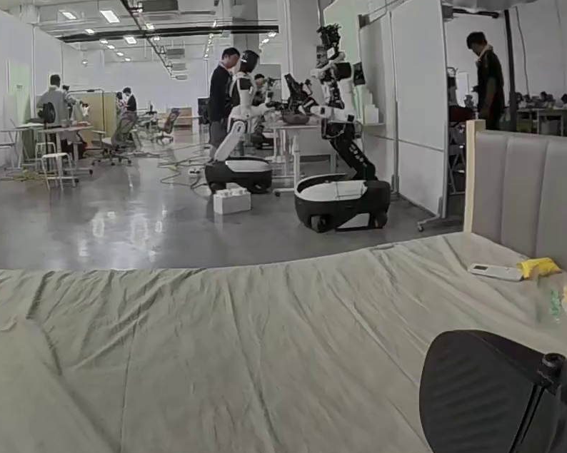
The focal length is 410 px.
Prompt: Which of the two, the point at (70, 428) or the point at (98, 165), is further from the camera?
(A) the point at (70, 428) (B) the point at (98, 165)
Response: (B) the point at (98, 165)

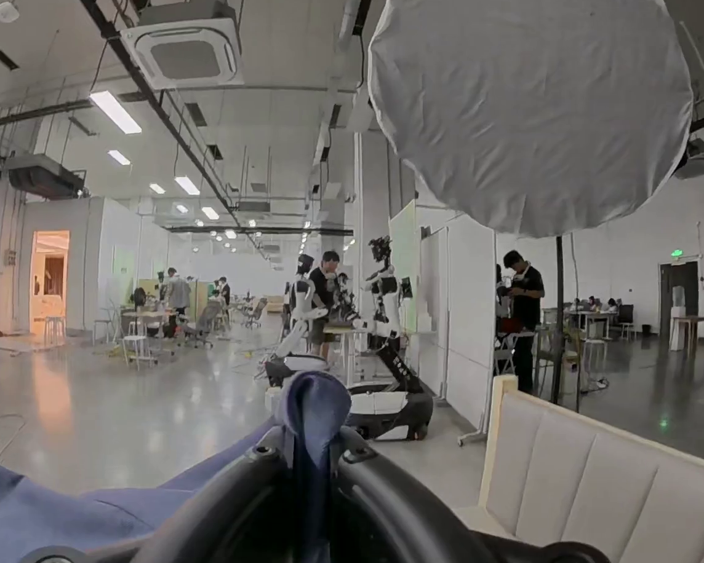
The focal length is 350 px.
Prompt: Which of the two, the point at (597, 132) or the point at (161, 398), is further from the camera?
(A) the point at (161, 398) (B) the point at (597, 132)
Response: (A) the point at (161, 398)

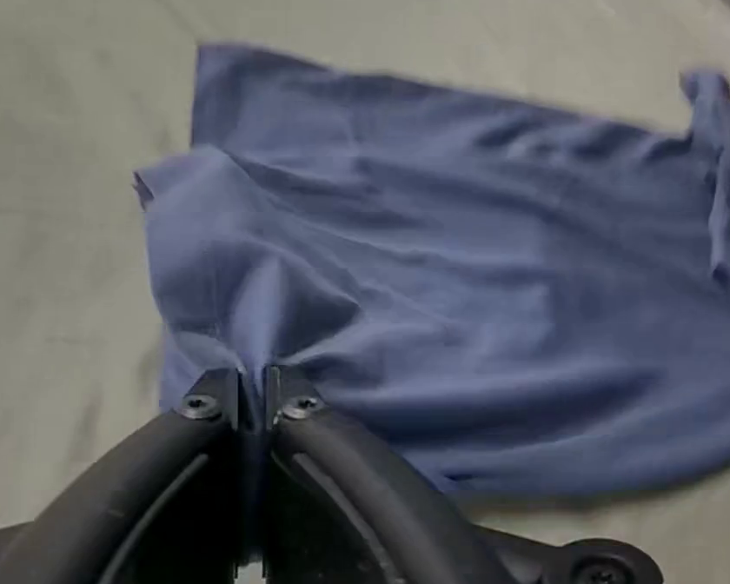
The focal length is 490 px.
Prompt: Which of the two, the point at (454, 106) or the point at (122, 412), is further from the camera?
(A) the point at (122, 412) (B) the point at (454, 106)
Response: (B) the point at (454, 106)

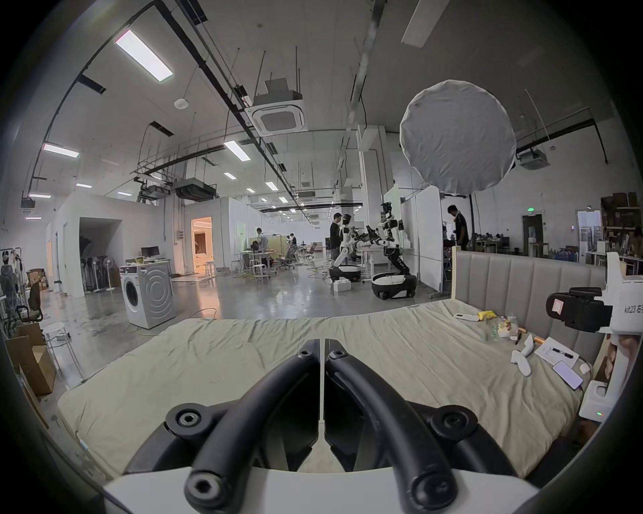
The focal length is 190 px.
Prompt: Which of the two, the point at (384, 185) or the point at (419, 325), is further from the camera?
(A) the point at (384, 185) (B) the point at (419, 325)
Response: (A) the point at (384, 185)

